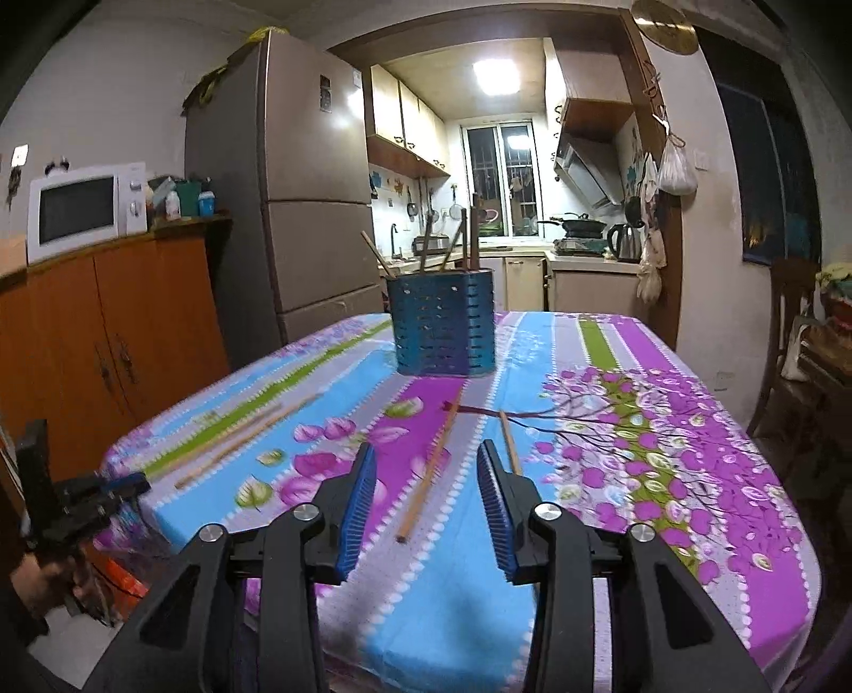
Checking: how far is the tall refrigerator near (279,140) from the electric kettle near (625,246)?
approx 161.4 cm
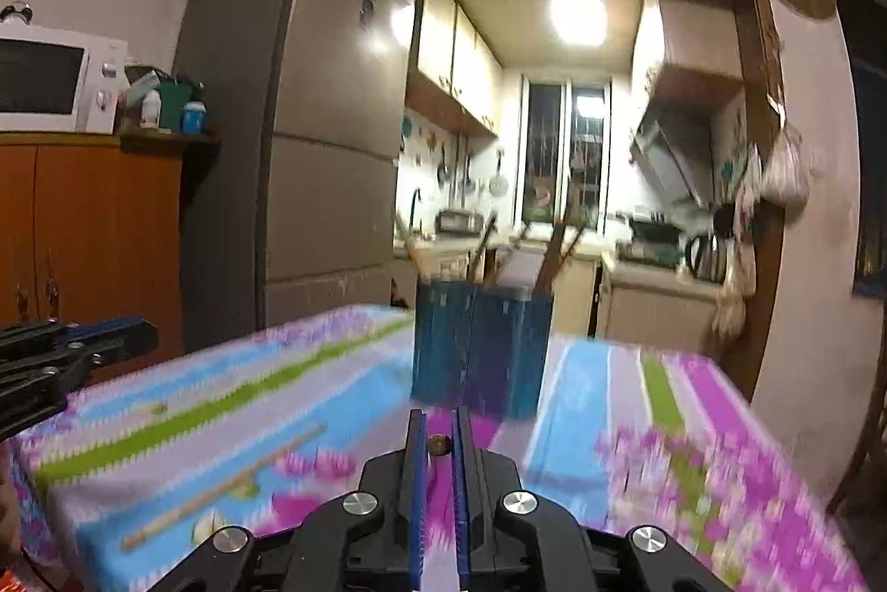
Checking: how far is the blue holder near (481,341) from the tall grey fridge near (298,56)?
approx 84.7 cm
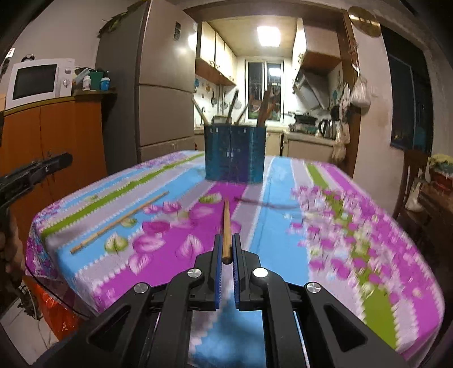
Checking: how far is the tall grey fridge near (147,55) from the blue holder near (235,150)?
approx 83.4 cm
